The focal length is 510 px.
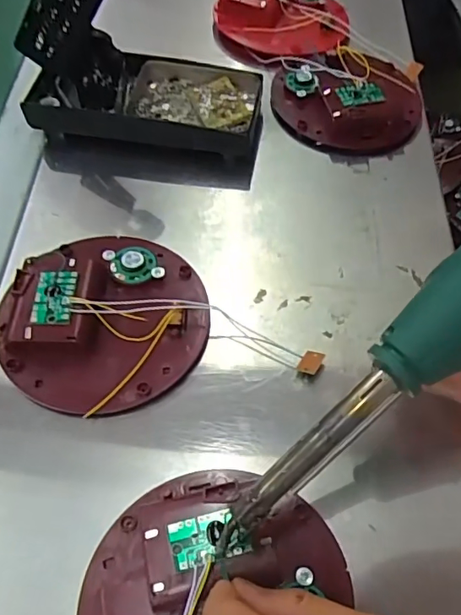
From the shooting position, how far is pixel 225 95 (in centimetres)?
40.6

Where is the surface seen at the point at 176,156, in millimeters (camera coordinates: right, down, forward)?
(-39, -111, 403)

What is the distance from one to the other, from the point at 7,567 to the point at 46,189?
327 millimetres

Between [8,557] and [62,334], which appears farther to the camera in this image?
[62,334]

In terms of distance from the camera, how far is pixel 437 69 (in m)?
0.93

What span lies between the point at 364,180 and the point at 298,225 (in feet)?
0.23

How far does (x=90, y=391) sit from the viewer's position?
0.28 meters

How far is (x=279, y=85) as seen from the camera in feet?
1.45

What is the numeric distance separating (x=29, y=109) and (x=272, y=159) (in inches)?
6.94

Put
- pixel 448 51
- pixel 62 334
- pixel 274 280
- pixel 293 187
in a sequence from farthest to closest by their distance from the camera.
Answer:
pixel 448 51
pixel 293 187
pixel 274 280
pixel 62 334

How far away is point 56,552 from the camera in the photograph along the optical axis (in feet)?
0.80

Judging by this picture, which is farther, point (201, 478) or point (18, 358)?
point (18, 358)

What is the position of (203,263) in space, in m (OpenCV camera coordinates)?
(-0.016, -0.027, 0.340)

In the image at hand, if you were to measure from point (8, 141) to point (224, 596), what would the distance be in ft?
1.25

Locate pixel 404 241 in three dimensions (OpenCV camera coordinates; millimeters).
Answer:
(119, -44, 345)

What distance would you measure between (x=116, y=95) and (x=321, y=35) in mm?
193

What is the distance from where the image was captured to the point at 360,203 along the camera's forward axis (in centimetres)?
37.2

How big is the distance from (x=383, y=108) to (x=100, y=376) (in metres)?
0.29

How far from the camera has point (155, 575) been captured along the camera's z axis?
0.21m

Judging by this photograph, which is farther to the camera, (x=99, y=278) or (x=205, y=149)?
(x=205, y=149)

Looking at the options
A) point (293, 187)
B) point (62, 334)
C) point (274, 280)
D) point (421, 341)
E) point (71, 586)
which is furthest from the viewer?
point (293, 187)

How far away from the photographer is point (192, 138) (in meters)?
0.39

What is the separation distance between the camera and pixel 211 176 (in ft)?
1.34
